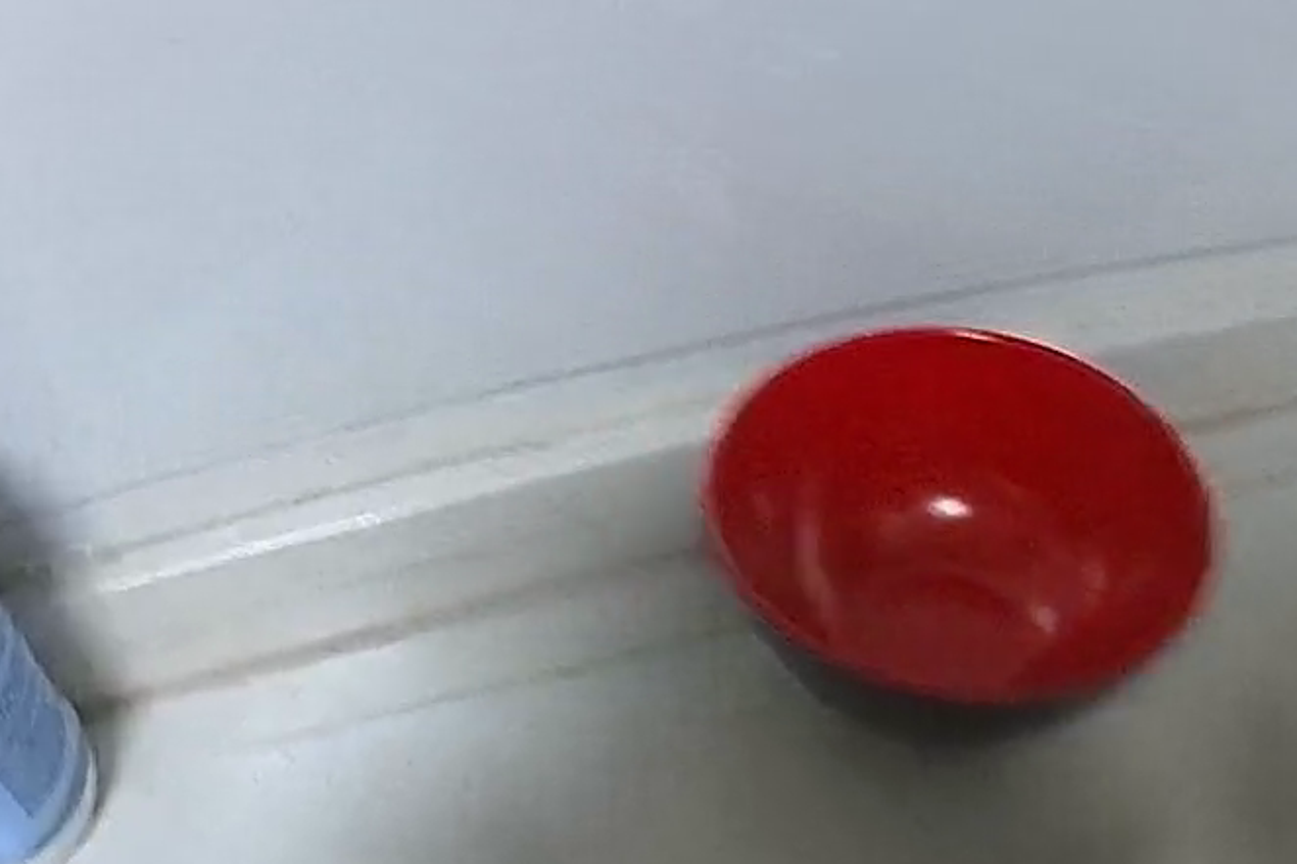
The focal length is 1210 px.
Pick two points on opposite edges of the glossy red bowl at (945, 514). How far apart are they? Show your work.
Real size: about 12.2 cm
Edge pixels: (712, 456), (1207, 580)
Size in pixels = sqrt((1207 - 712)^2 + (580 - 456)^2) = 510 px
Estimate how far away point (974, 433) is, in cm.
31.5
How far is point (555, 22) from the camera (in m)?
0.237
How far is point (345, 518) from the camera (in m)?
0.306
